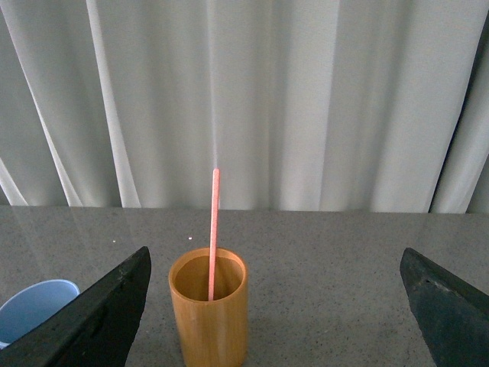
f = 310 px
Q: What horizontal direction, left or right, takes the holder at (209, 313) to the blue cup in this picture?
A: left
Q: After the gripper moves 200 mm in its pointing direction, are the fingertips beyond the point level with the holder at (209, 313)?
A: yes
Q: Does forward motion of 110 mm put the gripper's fingertips on the far side of the point level with the blue cup?
A: no
